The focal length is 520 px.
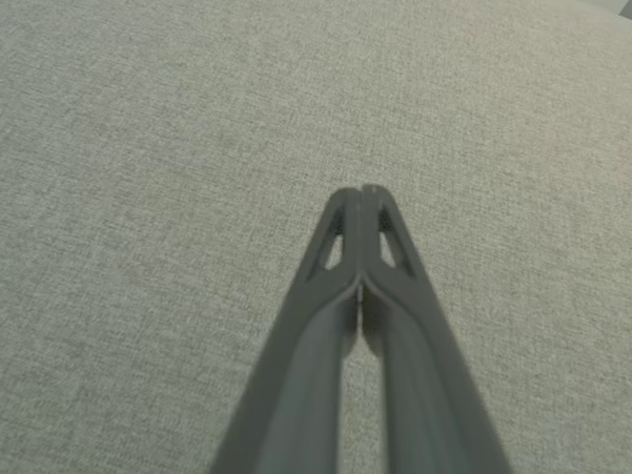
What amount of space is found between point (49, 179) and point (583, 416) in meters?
0.21

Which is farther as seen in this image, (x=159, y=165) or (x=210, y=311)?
(x=159, y=165)

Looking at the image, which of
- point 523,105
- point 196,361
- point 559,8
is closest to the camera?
point 196,361

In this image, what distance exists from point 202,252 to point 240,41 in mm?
128

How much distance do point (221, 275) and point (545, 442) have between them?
0.13 meters

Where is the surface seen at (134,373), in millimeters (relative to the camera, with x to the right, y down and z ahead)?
(-57, 42, 169)

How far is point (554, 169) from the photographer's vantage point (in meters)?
0.25

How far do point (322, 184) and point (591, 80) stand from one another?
21.2 centimetres

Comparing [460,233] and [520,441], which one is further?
[460,233]

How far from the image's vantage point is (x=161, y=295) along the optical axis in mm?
181

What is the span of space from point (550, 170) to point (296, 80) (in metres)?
0.14

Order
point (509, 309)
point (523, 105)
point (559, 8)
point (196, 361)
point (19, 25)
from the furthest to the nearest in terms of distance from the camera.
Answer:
point (559, 8) → point (523, 105) → point (19, 25) → point (509, 309) → point (196, 361)

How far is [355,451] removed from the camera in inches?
6.65

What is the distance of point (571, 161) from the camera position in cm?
25.6

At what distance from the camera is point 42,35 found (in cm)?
23.8

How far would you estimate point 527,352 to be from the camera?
0.20 meters

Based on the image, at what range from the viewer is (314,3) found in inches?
11.67

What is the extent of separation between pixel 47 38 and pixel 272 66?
10.7 centimetres

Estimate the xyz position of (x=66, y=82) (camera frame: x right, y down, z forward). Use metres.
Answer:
(-0.109, -0.068, 0.222)

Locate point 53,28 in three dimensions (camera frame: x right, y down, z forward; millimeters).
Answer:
(-128, -101, 242)

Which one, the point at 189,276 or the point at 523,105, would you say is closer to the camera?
the point at 189,276

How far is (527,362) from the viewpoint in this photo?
0.637ft

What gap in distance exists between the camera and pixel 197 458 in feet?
0.53
